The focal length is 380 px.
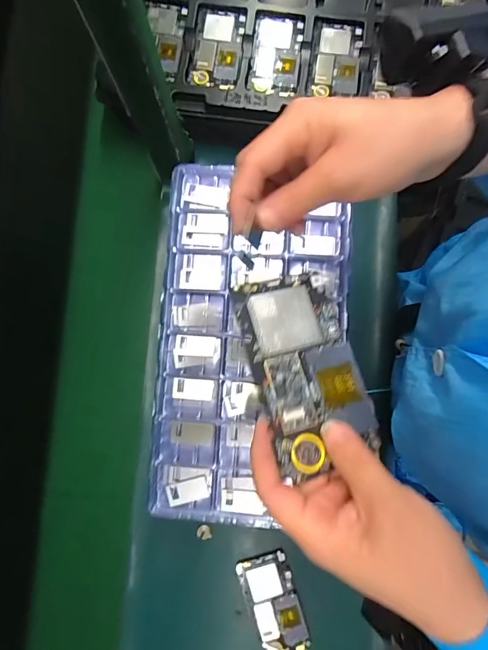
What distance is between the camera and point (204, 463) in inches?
15.93

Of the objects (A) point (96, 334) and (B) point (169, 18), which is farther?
(A) point (96, 334)

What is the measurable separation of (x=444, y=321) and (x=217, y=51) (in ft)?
1.632

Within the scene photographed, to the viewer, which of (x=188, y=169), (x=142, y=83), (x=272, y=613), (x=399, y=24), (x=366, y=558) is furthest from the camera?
(x=272, y=613)

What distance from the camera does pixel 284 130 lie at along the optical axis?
0.202 m

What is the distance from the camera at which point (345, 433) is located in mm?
217

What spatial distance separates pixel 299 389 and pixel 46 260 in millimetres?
582

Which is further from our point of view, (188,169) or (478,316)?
(188,169)

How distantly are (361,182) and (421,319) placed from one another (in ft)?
0.604

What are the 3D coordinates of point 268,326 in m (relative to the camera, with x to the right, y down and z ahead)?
(0.016, 0.001, 0.240)

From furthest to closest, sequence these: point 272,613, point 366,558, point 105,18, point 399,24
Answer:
point 272,613, point 105,18, point 399,24, point 366,558

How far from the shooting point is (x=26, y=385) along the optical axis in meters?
0.650

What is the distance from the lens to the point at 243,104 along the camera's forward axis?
0.514 metres

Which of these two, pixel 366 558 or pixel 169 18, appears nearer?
pixel 366 558

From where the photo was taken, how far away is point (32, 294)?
2.142 feet

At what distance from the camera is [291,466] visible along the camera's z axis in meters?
0.219

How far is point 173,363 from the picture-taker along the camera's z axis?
1.376 feet

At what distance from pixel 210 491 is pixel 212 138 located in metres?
0.493

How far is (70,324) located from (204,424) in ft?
1.328

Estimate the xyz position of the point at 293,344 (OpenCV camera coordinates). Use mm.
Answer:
(31, 12, 240)

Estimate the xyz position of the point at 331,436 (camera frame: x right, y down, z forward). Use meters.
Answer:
(0.050, 0.064, 0.217)

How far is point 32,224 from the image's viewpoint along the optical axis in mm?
625

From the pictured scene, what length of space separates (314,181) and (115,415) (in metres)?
0.610
